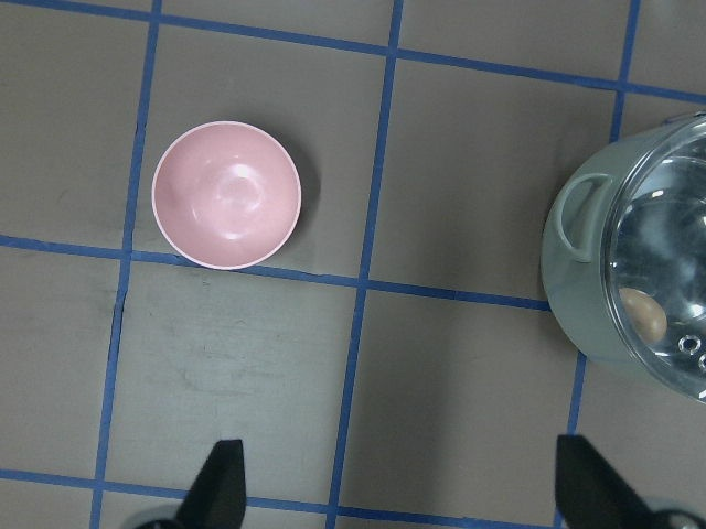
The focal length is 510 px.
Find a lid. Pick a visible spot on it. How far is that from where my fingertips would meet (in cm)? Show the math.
Where the fingertips would meet: at (395, 449), depth ≈ 16.0 cm
Lid: at (655, 226), depth ≈ 50.1 cm
Forward = object depth - fingertip depth = 50.1 - 16.0 = 34.1 cm
Right of the fingertips ≈ 28.1 cm
Down from the fingertips ≈ -9.5 cm
Total distance = √(forward² + right² + down²) = √(34.1² + 28.1² + (-9.5)²) = 45.2 cm
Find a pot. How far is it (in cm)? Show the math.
Position in the image: (633, 294)
Edge pixels: (623, 139), (623, 373)
Apparent size = 373 - 139 = 234 px
True size ≈ 21.1 cm
Distance = focal length · true size / apparent size = 510 · 21.1 / 234 = 46.0 cm
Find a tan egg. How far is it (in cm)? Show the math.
Position in the image: (645, 313)
Edge pixels: (634, 289), (659, 340)
Apparent size = √((659 - 634)² + (340 - 289)²) = 57 px
True size ≈ 5.4 cm
Distance = focal length · true size / apparent size = 510 · 5.4 / 57 = 48.3 cm
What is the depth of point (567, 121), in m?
0.54
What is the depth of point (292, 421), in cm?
53.0
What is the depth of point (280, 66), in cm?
52.2
